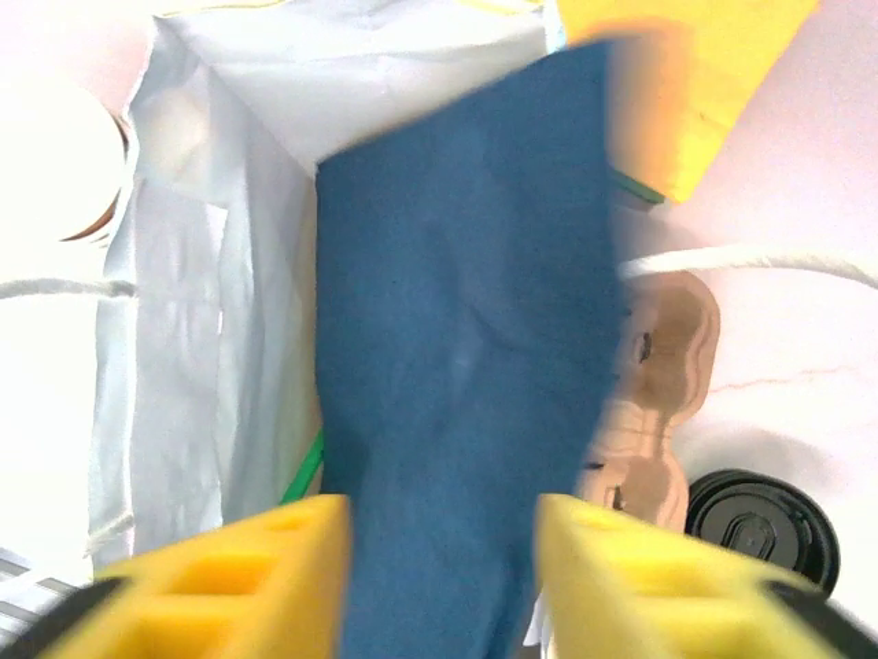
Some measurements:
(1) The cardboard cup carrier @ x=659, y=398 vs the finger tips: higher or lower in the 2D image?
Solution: higher
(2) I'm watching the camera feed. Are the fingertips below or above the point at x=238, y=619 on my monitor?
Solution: above
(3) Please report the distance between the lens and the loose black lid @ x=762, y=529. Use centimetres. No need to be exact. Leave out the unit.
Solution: 36
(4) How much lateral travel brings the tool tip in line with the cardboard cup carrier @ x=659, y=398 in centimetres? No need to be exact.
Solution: 14 to the right
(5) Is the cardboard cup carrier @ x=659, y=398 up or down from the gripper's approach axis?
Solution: down
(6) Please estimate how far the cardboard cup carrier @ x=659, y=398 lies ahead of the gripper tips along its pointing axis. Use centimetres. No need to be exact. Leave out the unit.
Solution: 23
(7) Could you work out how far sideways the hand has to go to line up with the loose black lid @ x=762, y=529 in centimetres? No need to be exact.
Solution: 21 to the right
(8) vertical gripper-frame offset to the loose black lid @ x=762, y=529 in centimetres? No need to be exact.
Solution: 21 down
